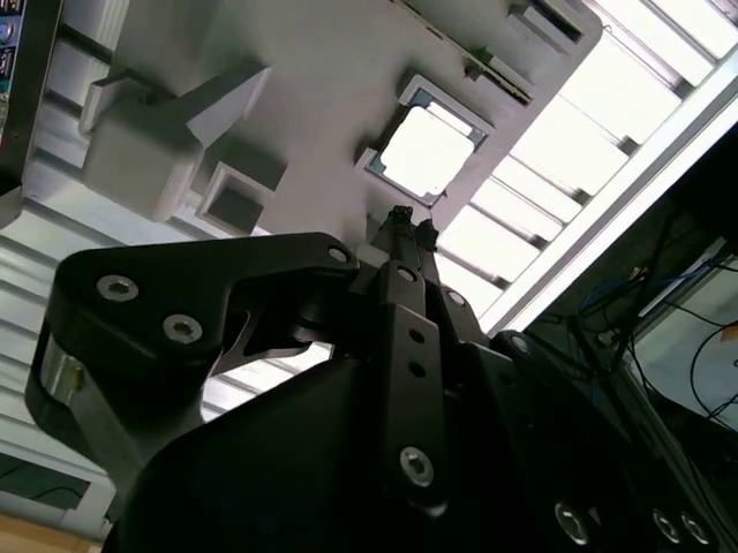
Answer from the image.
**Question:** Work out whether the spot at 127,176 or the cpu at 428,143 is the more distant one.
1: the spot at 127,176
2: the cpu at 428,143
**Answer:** 2: the cpu at 428,143

